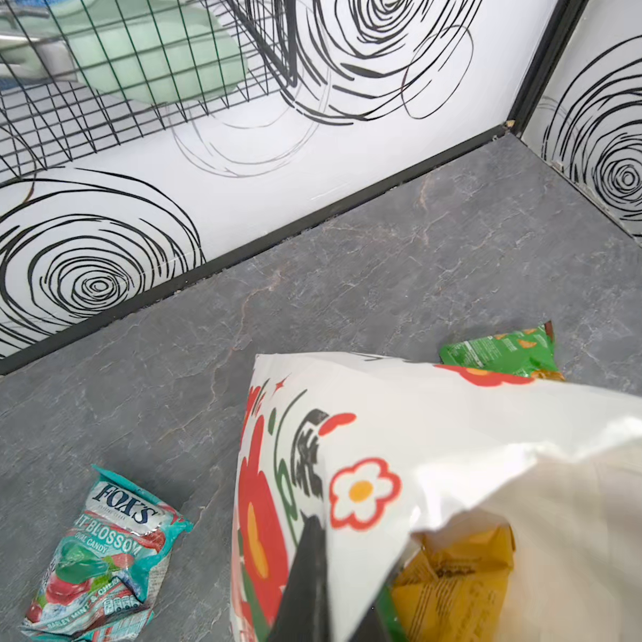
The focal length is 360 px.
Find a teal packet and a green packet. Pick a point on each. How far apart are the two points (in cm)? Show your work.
Teal packet: pixel (109, 560), depth ≈ 32.5 cm
Green packet: pixel (520, 353), depth ≈ 40.2 cm
Offset across the image ≈ 44.6 cm
Depth offset = 40.2 - 32.5 = 7.7 cm
Distance = sqrt(offset across the image^2 + depth offset^2) = sqrt(44.6^2 + 7.7^2) = 45.3 cm
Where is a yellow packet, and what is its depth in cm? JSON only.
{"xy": [448, 589], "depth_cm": 22.1}
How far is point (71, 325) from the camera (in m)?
0.52
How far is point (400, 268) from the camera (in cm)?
52.7
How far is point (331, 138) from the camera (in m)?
0.52
